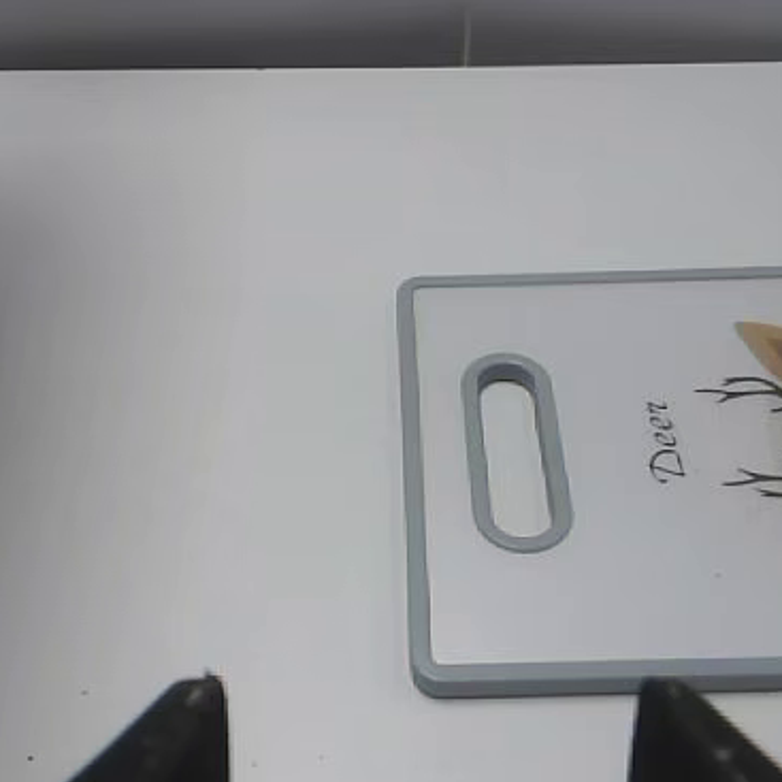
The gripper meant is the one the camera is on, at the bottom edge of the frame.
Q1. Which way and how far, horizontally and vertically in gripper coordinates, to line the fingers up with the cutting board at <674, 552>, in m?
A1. 0.102 meters right and 0.103 meters down

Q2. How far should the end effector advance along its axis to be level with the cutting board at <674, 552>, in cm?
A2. about 28.1 centimeters

